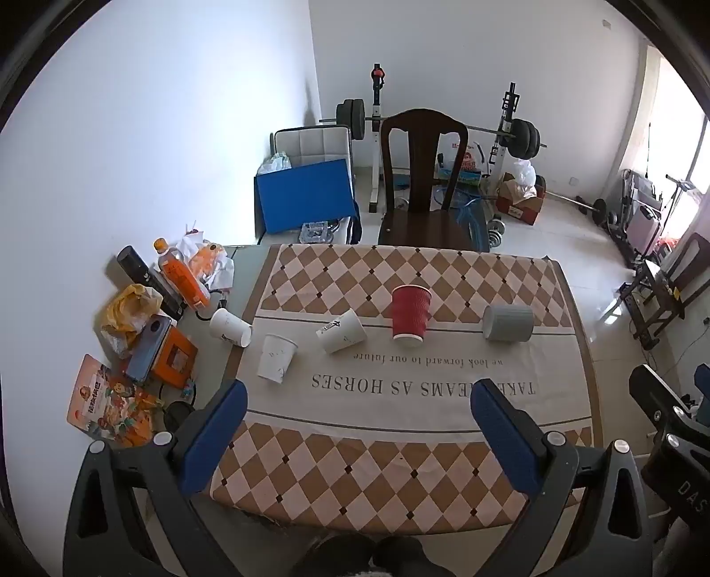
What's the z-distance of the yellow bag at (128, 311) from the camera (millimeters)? Roughly 466 mm.
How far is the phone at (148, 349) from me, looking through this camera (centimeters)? Close to 45.2 cm.
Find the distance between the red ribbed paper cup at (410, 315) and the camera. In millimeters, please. The depth is 551 mm.
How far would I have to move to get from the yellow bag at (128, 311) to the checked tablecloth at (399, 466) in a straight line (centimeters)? ~67.0 cm
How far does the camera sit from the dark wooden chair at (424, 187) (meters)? 1.275 m, roughly.
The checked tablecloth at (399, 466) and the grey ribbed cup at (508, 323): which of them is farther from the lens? The grey ribbed cup is the more distant one.
